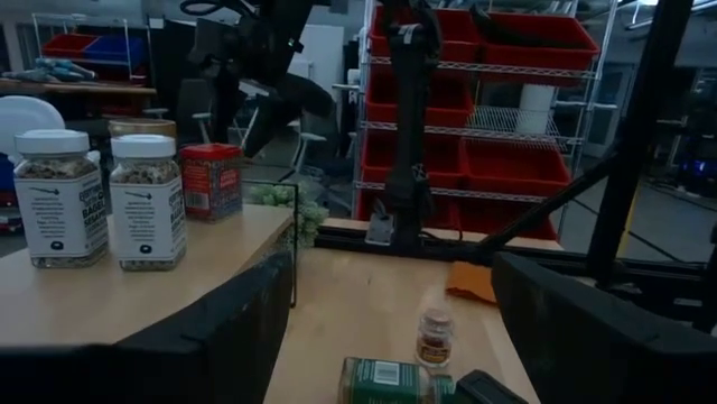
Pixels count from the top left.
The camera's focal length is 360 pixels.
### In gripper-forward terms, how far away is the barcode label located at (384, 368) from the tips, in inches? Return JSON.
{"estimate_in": 7.1}

